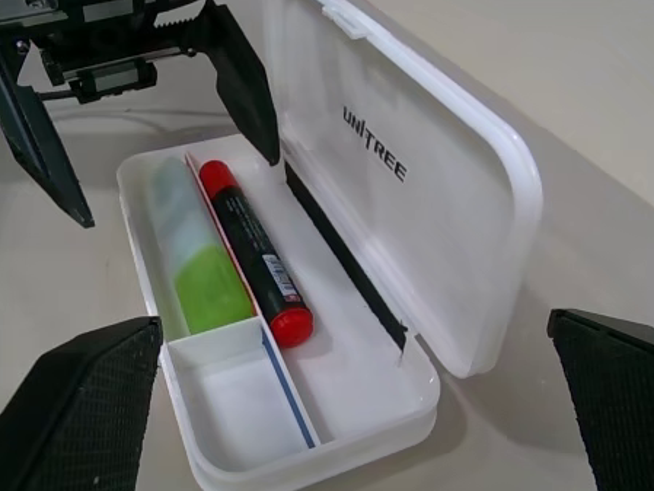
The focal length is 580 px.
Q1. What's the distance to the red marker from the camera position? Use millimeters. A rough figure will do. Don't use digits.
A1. Two hundred thirty-four millimetres.

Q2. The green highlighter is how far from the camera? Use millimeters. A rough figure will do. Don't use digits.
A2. Two hundred thirty-four millimetres.

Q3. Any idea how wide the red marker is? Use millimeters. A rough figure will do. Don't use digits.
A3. Sixteen millimetres.

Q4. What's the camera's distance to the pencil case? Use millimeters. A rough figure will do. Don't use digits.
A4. Two hundred thirty-seven millimetres.

